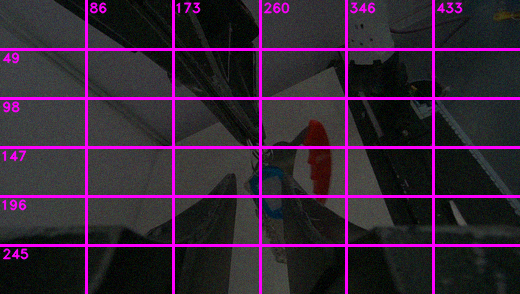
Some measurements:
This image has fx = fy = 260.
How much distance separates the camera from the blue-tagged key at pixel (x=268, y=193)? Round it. 6 in.
